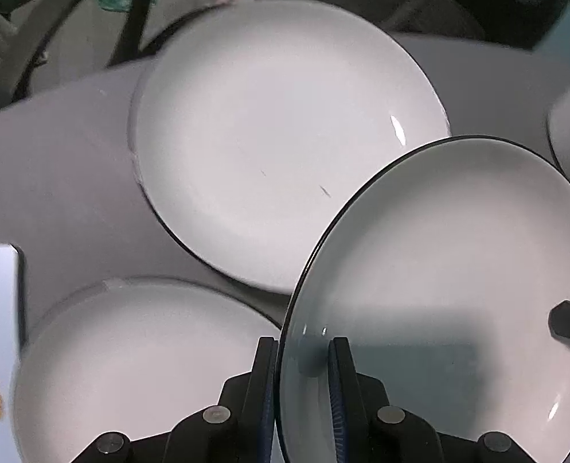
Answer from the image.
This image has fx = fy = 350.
Operator: Estimate the distance between the camera and the grey table located at (32, 191). Tell me briefly.
Robot: Maybe 18.4 cm.
Operator: Between the point at (207, 333) and the grey table located at (32, 191), what's the distance? Tell me briefly.
Robot: Around 14.5 cm, point to point.
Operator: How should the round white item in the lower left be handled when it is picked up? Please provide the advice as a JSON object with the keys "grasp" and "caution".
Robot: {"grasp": "Hold it gently by the rim and keep it level", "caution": "Avoid knocking it against the neighbouring items, as it may chip or break"}
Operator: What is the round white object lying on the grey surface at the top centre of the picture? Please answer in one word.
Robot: Plate
Operator: Checking: how far is the point at (33, 156) from my camera right now? Tell me briefly.
Robot: About 18.7 cm from the camera.
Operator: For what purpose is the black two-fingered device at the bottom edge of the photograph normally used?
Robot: Gripping and lifting objects
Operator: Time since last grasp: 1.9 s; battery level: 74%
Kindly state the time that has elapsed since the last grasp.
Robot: 1.9 s
